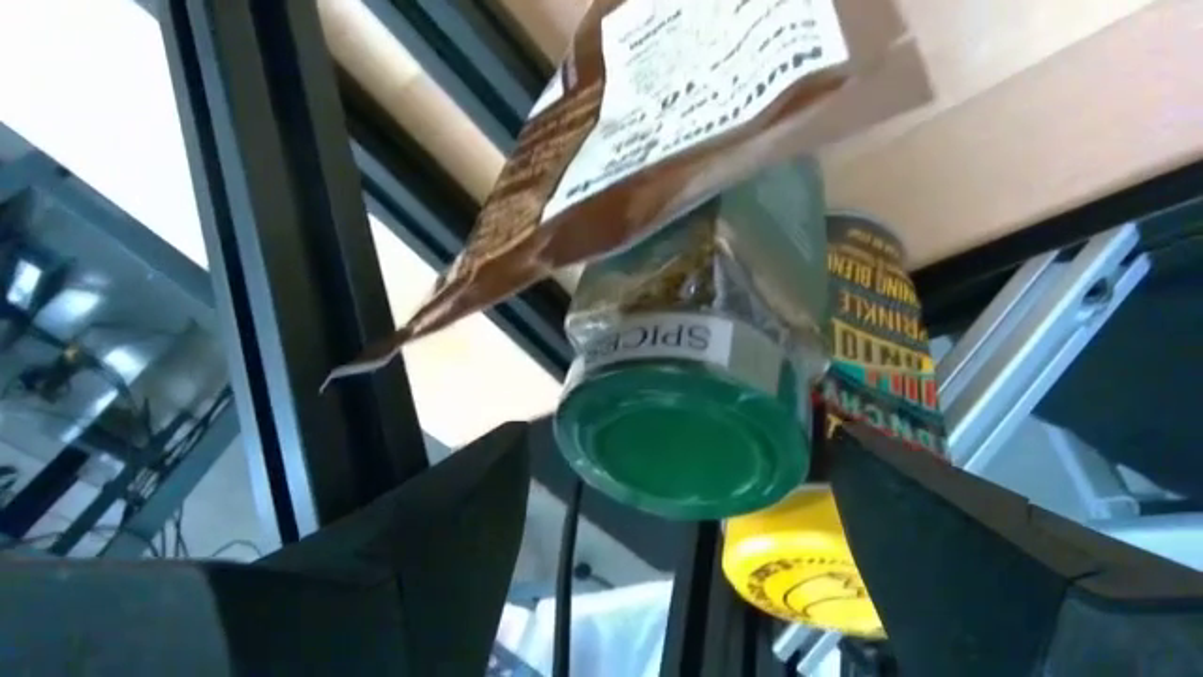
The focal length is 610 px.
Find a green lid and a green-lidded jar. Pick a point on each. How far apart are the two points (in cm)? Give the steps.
Green lid: at (679, 439), depth ≈ 10.4 cm
Green-lidded jar: at (700, 307), depth ≈ 10.1 cm
Gap in the image plane ≈ 2.2 cm
Depth gap = 10.4 - 10.1 = 0.3 cm
Total distance = √(gap in the image plane² + depth gap²) = √(2.2² + 0.3²) = 2.2 cm
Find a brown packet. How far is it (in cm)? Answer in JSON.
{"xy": [598, 179], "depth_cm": 8.0}
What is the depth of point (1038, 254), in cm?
17.9
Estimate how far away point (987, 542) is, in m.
0.07
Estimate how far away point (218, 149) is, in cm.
9.8
